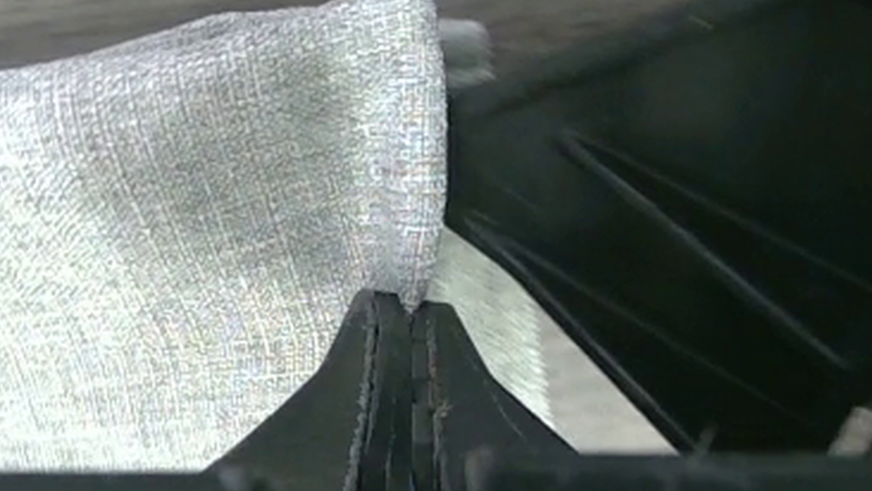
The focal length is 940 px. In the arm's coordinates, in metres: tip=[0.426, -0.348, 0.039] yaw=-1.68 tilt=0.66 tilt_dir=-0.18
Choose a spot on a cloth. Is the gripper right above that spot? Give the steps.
Cloth: pixel (75, 263)
Where the gripper would land: (404, 294)
Error right in the picture ≈ -0.055 m
Error up in the picture ≈ 0.007 m
Picture right, in the arm's axes = (cos(yaw), sin(yaw)) = (cos(-1.68), sin(-1.68)) = (-0.109, -0.994)
Picture up, in the arm's axes = (-sin(yaw), cos(yaw)) = (0.994, -0.109)
Move = error right × picture right + error up × picture up = -0.055 × (-0.109, -0.994) + 0.007 × (0.994, -0.109) = (0.013, 0.054) m
Goal = tip + move = (0.426, -0.348) + (0.013, 0.054) = (0.439, -0.294) m
Distance to move = √(0.013² + 0.054²) = 0.056 m
Lined up (within 0.02 m)? 0.056 ≥ 0.02, so no
